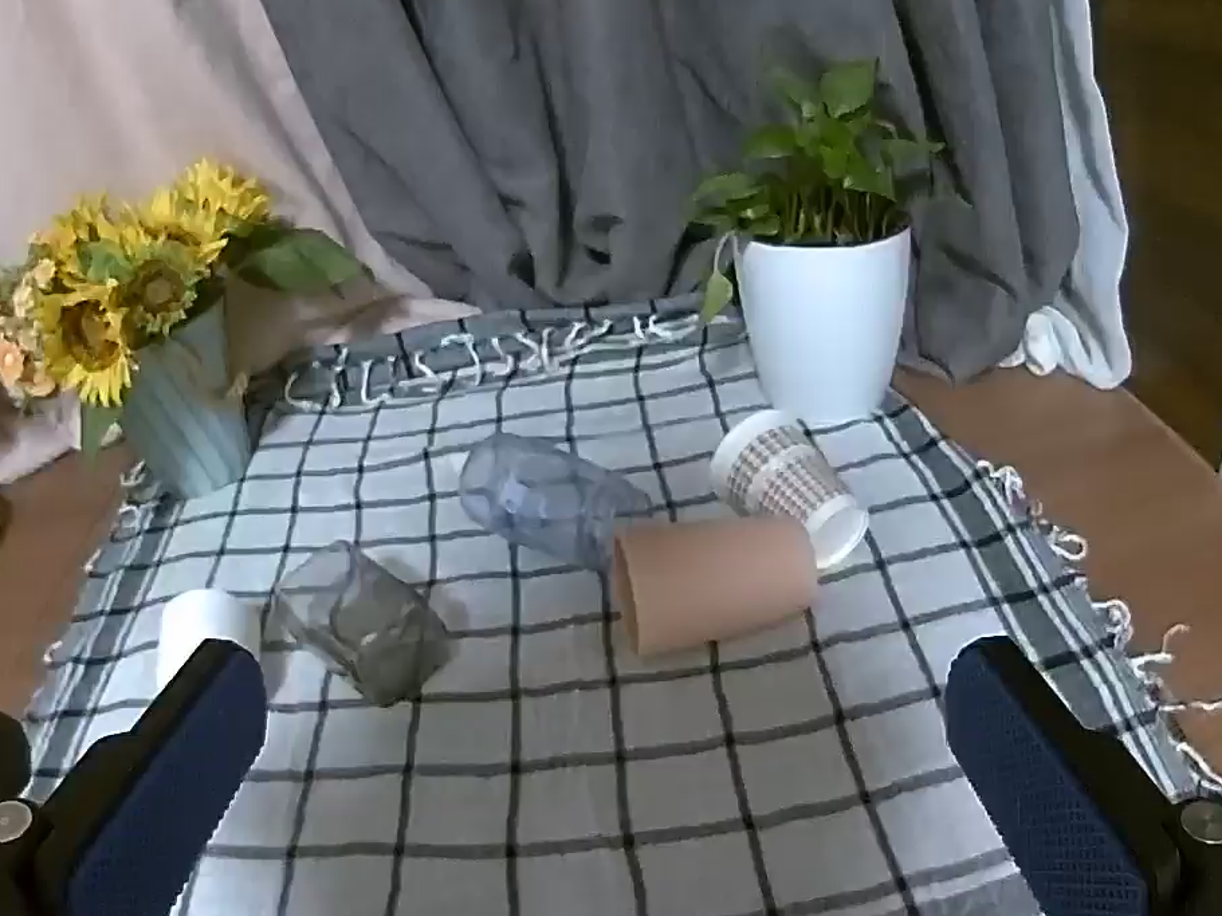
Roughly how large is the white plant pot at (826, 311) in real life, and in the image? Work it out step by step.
True size ≈ 12.0 cm
Edge pixels: (749, 335), (901, 324)
Size in the image = sqrt((901 - 749)^2 + (335 - 324)^2) = 152 px
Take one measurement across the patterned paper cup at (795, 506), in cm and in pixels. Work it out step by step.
True size ≈ 11.0 cm
Edge pixels: (735, 427), (838, 562)
Size in the image = sqrt((838 - 735)^2 + (562 - 427)^2) = 170 px
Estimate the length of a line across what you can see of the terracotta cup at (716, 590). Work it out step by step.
True size ≈ 6.8 cm
Edge pixels: (708, 519), (723, 639)
Size in the image = sqrt((723 - 708)^2 + (639 - 519)^2) = 121 px
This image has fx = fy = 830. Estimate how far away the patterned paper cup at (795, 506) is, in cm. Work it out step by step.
Distance = focal length * true size / size in the image = 830 * 11.0 / 170 = 53.7 cm
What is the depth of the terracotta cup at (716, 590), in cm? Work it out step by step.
Distance = focal length * true size / size in the image = 830 * 6.8 / 121 = 46.6 cm
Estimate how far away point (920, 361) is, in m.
0.70
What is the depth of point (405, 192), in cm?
75.8
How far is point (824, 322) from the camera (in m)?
0.59
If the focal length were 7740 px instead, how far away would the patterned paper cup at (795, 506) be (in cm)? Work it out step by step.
Distance = focal length * true size / size in the image = 7740 * 11.0 / 170 = 500.8 cm
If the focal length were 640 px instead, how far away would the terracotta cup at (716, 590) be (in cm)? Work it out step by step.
Distance = focal length * true size / size in the image = 640 * 6.8 / 121 = 36.0 cm
